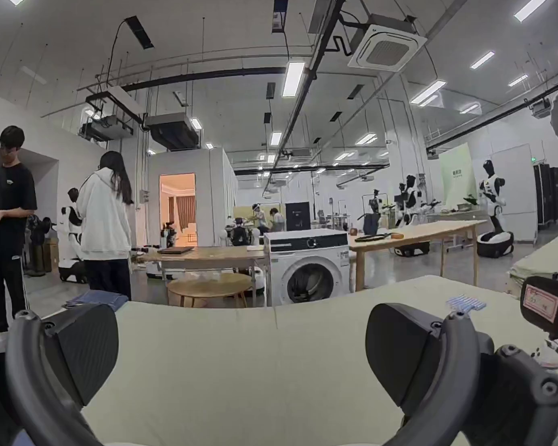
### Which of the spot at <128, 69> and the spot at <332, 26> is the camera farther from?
The spot at <128, 69>

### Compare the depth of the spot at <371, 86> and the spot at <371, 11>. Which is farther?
The spot at <371, 86>

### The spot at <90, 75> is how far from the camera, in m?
~4.09 m

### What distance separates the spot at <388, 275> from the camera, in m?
~3.34 m

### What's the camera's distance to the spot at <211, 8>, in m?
~3.19 m

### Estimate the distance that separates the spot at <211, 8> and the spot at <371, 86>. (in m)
~6.21 m

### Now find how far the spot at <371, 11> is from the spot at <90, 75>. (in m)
~7.69 m

